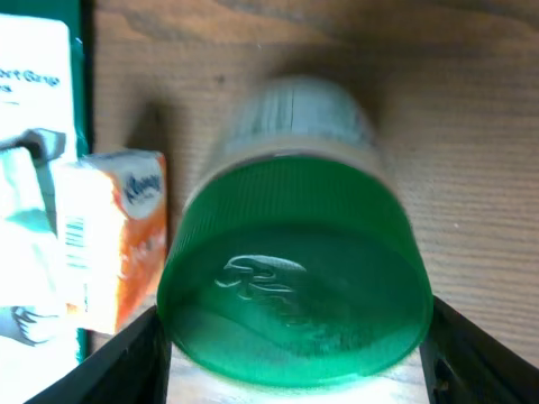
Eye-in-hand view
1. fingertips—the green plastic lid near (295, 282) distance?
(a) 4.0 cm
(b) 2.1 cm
b
